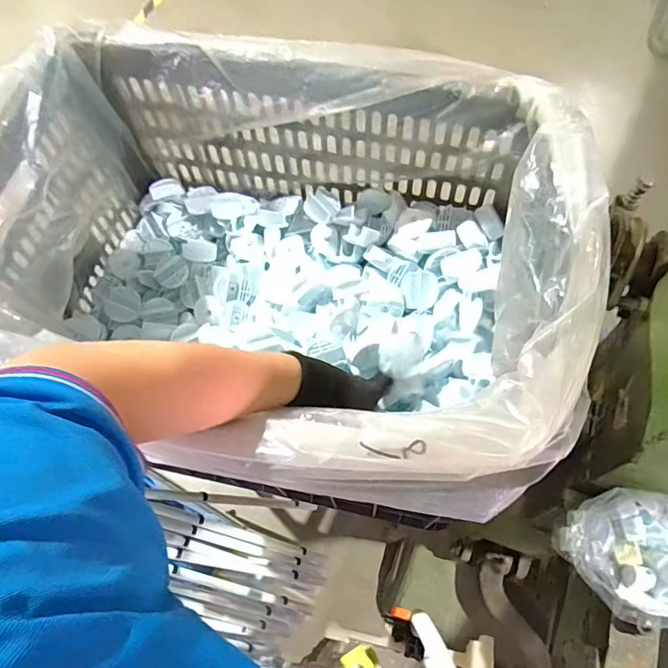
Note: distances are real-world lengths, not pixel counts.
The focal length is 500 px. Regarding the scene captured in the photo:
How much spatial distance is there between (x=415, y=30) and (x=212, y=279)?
1822 mm

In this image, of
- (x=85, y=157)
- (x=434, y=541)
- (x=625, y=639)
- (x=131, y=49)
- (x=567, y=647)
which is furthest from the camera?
(x=434, y=541)

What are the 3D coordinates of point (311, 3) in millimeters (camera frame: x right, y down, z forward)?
(-87, -1372, 2312)

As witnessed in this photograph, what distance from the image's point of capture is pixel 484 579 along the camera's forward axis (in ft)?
3.685

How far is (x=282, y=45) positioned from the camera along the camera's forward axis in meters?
0.598

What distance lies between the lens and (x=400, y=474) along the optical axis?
1.176 feet

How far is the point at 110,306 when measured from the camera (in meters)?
0.728

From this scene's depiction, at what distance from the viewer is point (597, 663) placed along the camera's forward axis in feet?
1.404

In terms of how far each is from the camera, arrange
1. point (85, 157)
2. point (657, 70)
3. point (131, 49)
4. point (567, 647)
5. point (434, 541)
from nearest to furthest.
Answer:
point (567, 647), point (131, 49), point (85, 157), point (434, 541), point (657, 70)

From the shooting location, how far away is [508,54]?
209.8 cm

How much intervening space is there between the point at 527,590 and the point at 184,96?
1189mm

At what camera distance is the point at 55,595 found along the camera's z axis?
17.4 centimetres

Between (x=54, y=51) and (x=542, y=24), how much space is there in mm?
2217

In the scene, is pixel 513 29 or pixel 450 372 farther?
pixel 513 29

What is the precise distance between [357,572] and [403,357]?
991mm

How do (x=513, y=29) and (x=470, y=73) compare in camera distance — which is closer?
(x=470, y=73)

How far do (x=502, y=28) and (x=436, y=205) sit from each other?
6.248 feet

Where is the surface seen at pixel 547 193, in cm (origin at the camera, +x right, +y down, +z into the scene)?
(20.4, -13.1, 48.9)

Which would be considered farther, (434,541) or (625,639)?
(434,541)

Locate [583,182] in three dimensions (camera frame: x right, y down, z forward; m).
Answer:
(0.236, -0.139, 0.484)

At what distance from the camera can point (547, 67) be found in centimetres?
210.0

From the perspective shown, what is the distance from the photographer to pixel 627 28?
223.8 centimetres

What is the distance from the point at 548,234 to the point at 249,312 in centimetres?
40.5
